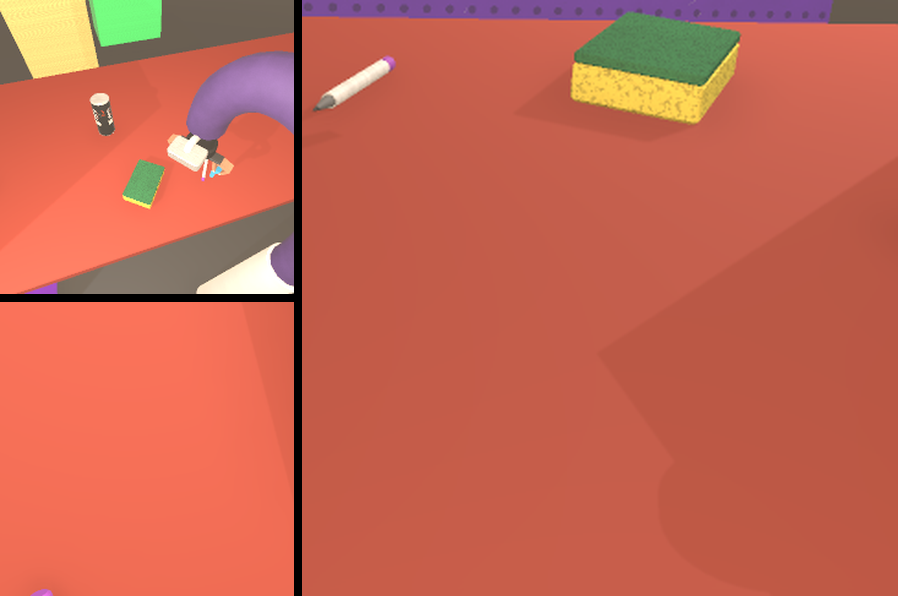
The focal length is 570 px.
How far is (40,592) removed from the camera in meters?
0.185

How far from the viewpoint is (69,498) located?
0.599ft

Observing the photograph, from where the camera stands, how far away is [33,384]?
17.6cm

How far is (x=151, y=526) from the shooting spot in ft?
0.607

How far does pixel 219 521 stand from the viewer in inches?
7.29

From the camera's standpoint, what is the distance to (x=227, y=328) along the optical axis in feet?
0.573

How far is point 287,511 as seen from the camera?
185 mm

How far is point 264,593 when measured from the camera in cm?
19.0
